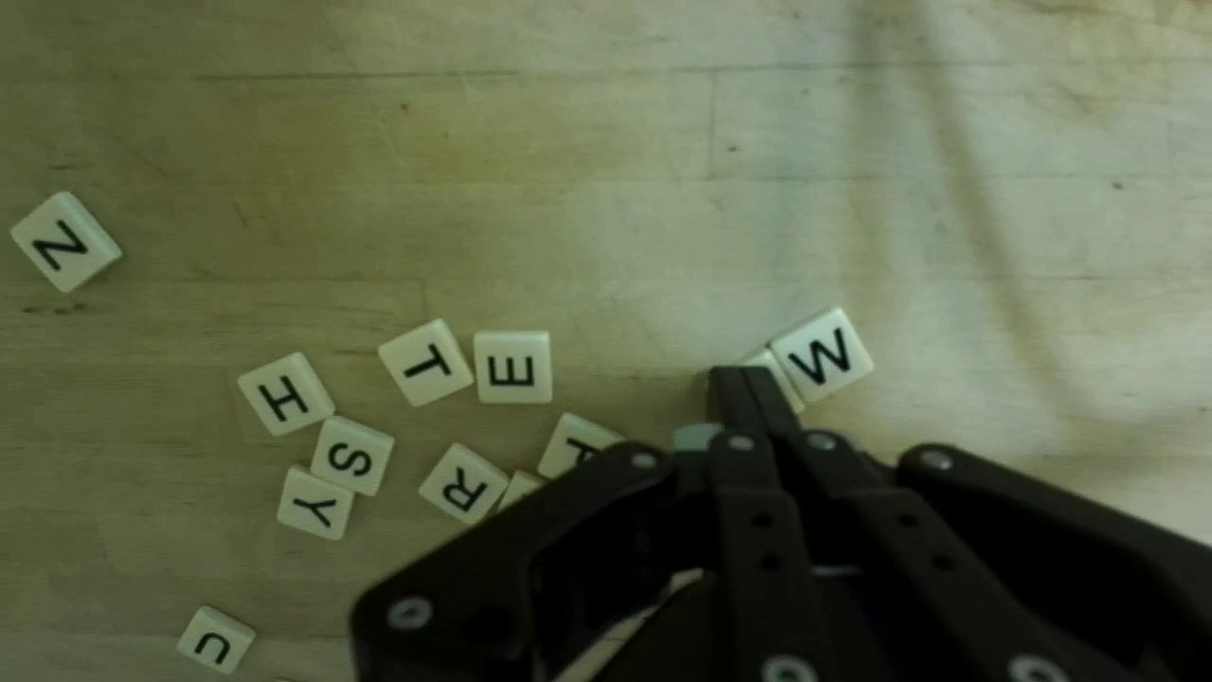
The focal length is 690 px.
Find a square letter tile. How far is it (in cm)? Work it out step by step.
Pixel: (422, 356)
Edges: (409, 331), (442, 397)
Apparent span = √((442 - 409)² + (397 - 331)²) = 74 px
True span ≈ 1.9 cm
Distance from the camera = focal length · true span / apparent span = 690 · 1.9 / 74 = 17.7 cm
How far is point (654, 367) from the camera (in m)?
0.175
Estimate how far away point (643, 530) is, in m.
0.120
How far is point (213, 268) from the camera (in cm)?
17.2
